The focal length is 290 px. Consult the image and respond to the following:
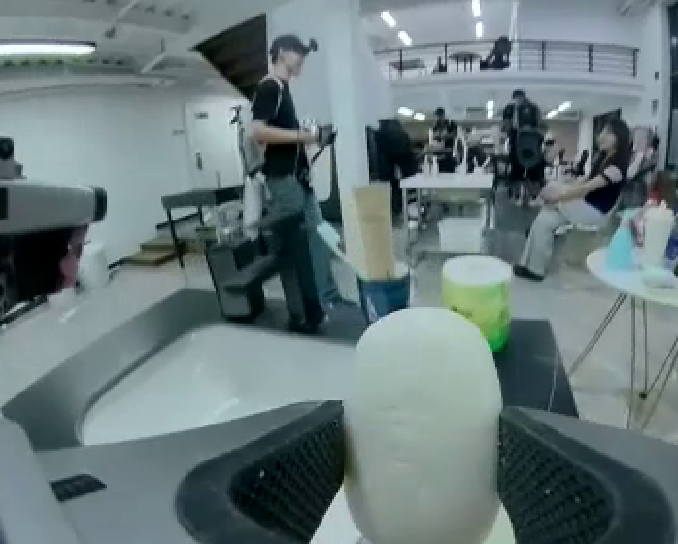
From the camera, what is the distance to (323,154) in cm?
316.2

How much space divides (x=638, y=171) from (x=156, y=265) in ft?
21.291

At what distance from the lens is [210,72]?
4611 millimetres

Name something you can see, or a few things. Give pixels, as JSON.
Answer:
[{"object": "soap", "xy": [424, 408]}]

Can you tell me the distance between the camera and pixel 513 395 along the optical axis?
274 millimetres

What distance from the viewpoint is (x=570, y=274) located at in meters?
1.908

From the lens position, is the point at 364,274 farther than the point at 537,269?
No

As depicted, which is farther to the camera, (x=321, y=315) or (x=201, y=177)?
(x=201, y=177)

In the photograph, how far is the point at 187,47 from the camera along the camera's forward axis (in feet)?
10.705

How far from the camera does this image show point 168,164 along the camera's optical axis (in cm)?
492.9

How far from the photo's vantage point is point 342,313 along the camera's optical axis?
50.2 centimetres

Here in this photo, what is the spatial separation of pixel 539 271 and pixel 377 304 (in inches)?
82.04

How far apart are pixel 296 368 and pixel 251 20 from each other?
4.121 metres

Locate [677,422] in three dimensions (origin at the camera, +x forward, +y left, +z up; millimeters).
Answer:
(662, -1407, -705)

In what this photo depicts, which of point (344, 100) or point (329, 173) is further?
point (329, 173)

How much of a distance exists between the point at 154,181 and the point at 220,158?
1474mm

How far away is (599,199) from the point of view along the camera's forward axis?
4.769 ft

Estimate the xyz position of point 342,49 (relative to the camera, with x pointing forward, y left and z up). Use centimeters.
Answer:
(221.4, 6.4, 189.7)
